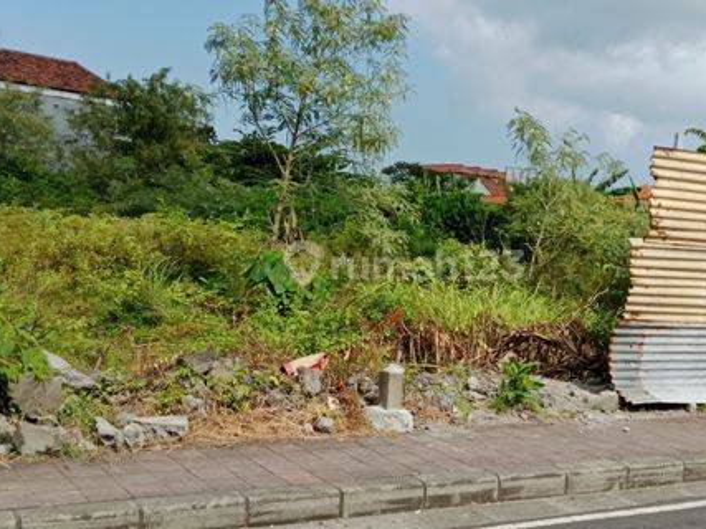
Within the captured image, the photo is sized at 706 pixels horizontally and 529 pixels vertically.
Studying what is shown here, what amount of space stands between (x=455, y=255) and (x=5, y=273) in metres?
5.43

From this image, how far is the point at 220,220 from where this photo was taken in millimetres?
13397

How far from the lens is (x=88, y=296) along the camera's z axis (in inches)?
401

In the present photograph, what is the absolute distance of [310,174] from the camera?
12.5 meters

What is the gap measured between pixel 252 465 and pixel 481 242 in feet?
29.0

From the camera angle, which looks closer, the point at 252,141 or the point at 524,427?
the point at 524,427

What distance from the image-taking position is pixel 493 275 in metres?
12.0

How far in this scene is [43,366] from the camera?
657cm

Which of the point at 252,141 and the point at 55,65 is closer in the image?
the point at 252,141

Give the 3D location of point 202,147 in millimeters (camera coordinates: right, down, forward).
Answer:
(-3303, -2565, 22041)

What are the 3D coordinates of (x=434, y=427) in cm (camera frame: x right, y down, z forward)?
(68, 136, 827)

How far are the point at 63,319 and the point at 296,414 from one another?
266 centimetres

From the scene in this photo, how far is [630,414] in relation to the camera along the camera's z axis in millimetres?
9307

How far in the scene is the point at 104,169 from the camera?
64.9 ft

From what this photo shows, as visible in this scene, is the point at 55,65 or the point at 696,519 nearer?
the point at 696,519

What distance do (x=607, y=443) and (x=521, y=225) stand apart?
231 inches

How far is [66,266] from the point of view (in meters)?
11.0

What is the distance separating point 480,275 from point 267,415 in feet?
15.7

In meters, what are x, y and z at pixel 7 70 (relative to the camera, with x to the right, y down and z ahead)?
(-14.42, -8.12, 42.29)

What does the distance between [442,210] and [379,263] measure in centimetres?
492

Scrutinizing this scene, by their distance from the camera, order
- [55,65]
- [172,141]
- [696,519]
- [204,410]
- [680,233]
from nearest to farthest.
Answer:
[696,519], [204,410], [680,233], [172,141], [55,65]

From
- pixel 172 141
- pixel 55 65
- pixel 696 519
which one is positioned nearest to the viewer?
pixel 696 519

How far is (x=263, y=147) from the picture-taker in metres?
12.6
